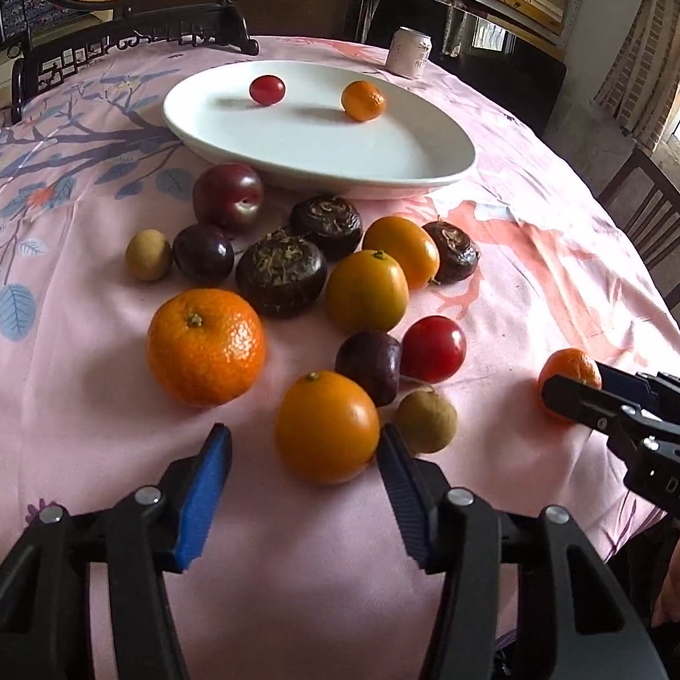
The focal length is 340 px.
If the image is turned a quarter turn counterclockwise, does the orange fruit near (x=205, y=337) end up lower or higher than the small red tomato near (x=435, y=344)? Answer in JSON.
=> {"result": "lower"}
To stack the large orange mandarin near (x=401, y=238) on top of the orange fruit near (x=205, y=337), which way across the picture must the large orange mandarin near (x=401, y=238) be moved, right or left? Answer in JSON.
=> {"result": "left"}
